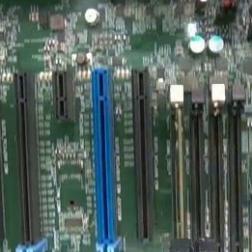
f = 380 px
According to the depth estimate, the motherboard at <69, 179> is twenty-one centimetres from the camera.
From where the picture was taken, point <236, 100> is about eighteen centimetres away.
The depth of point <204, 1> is nineteen centimetres.
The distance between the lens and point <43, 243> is twenty-one centimetres.
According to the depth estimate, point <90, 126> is twenty-one centimetres from the camera.
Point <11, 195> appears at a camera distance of twenty-one centimetres.
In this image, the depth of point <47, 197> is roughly twenty-one centimetres.
